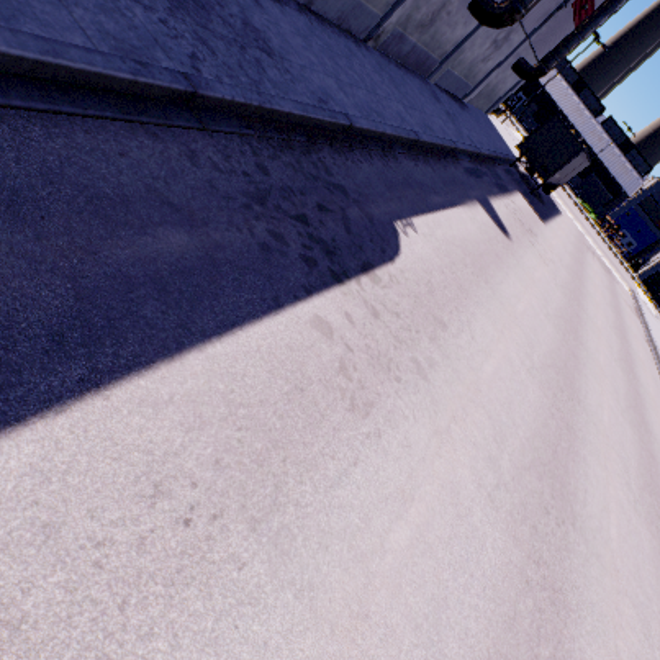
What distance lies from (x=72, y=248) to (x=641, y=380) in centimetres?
2313

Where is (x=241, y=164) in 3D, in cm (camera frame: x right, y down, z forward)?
(-118, -227, 729)

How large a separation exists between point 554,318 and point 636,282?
55815mm

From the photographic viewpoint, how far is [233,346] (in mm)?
5083

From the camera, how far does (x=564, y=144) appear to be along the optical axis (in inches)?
1096

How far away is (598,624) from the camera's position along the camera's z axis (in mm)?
6878

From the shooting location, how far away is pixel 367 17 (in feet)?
56.8

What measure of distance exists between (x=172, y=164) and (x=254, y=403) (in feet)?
10.1

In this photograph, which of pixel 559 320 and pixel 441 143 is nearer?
pixel 559 320

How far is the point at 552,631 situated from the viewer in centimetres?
603

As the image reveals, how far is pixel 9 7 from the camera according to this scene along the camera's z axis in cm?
525

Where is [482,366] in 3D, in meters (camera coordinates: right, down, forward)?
(2.80, 0.65, 9.32)

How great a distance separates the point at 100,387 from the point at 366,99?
11915 millimetres

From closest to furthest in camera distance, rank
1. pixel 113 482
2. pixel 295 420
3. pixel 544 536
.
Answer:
1. pixel 113 482
2. pixel 295 420
3. pixel 544 536

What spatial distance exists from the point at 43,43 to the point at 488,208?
16111 millimetres

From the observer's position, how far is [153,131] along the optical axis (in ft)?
20.5

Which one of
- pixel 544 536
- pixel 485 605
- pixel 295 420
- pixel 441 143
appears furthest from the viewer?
pixel 441 143

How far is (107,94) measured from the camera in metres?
5.91

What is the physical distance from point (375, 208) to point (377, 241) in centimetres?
121

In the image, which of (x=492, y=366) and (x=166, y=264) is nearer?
(x=166, y=264)

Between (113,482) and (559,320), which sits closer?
(113,482)

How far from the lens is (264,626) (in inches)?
145

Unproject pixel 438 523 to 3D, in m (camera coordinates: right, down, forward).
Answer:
(1.21, 2.12, 5.70)
